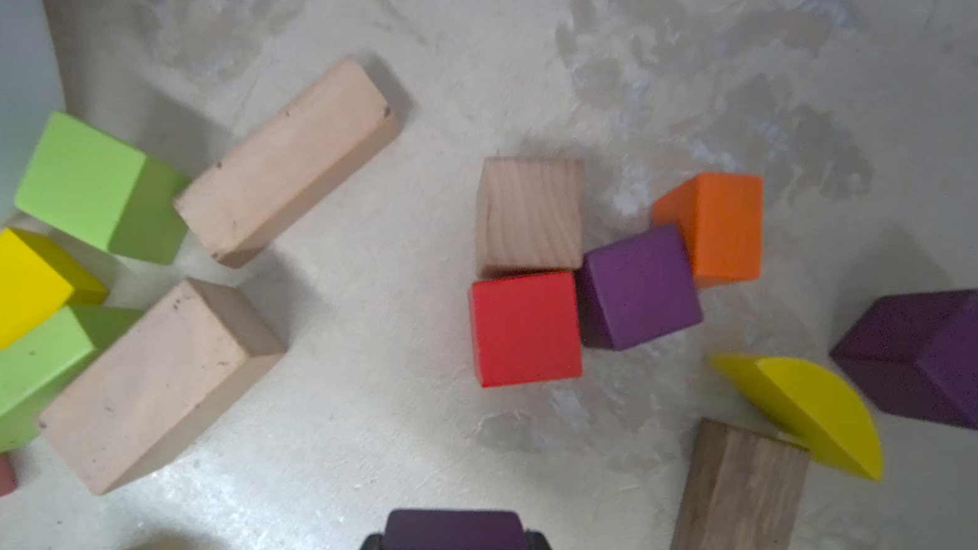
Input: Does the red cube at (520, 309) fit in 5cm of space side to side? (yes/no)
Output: Yes.
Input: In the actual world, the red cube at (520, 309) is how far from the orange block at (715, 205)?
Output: approx 6.6cm
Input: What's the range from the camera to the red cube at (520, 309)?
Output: About 12.4cm.
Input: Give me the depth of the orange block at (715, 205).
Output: Looks like 12.6cm.
